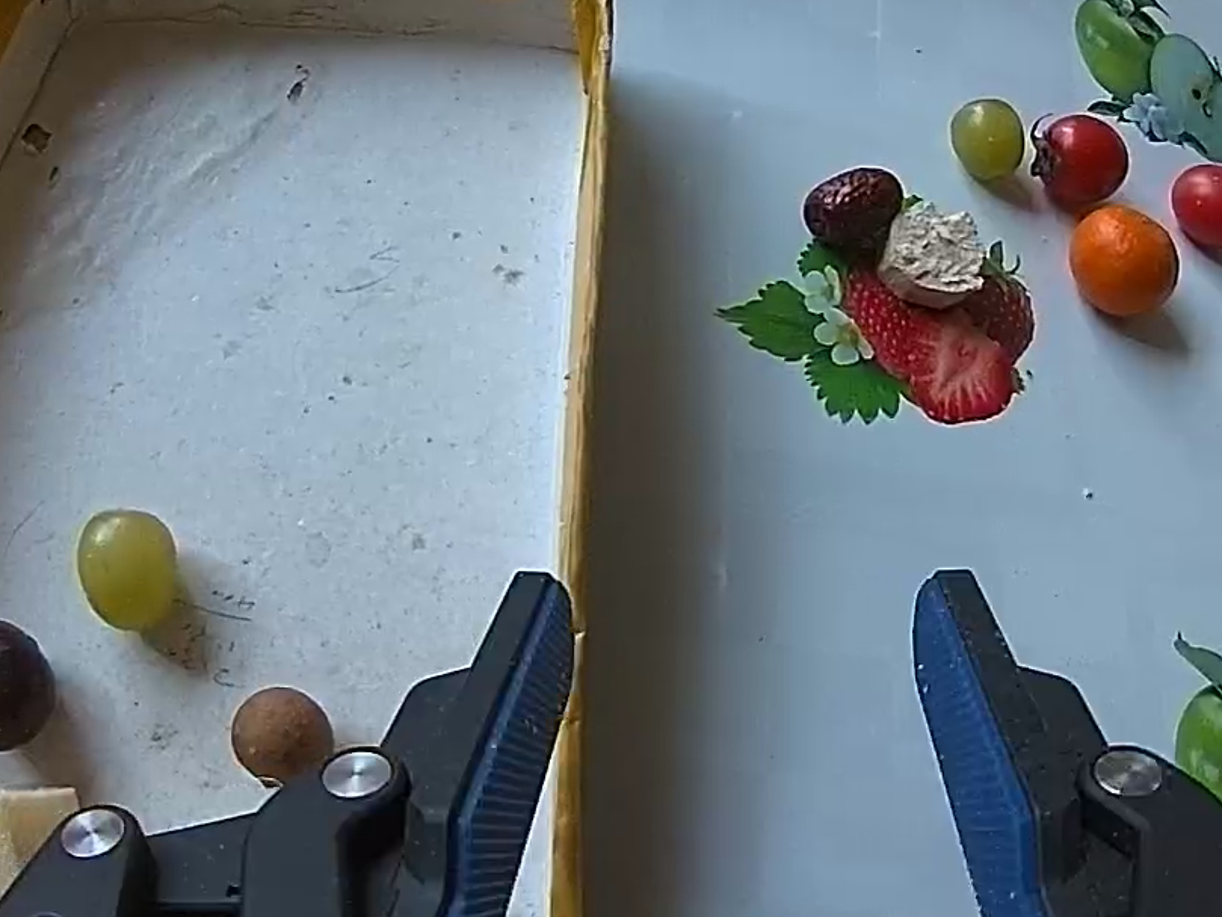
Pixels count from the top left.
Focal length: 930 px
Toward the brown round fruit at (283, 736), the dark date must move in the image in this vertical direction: down.
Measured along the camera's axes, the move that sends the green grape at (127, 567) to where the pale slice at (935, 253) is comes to 7 inches right, 3 inches up and 4 inches forward.
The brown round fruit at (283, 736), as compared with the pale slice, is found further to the left in the image.
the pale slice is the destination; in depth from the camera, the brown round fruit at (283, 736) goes farther
